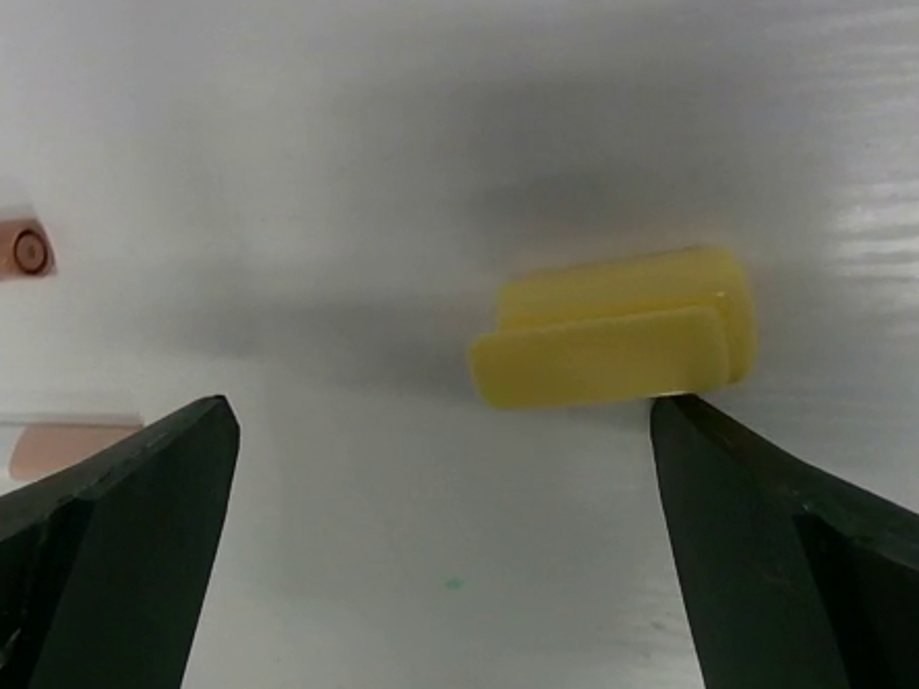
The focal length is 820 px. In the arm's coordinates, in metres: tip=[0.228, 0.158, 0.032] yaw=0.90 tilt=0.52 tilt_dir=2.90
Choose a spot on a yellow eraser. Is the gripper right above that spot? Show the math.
Yellow eraser: at (655, 325)
Where the gripper would land: (462, 375)
Offset right in the picture ≈ 0.036 m
Offset up in the picture ≈ 0.022 m
Picture right, in the arm's axes = (cos(yaw), sin(yaw)) = (cos(0.90), sin(0.90)) = (0.622, 0.783)
Picture up, in the arm's axes = (-sin(yaw), cos(yaw)) = (-0.783, 0.622)
Move = offset right × picture right + offset up × picture up = 0.036 × (0.622, 0.783) + 0.022 × (-0.783, 0.622) = (0.005, 0.042) m
Goal = tip + move = (0.228, 0.158) + (0.005, 0.042) = (0.233, 0.200) m
Distance to move = √(0.005² + 0.042²) = 0.042 m
Lined up (within 0.02 m)? 0.042 ≥ 0.02, so no
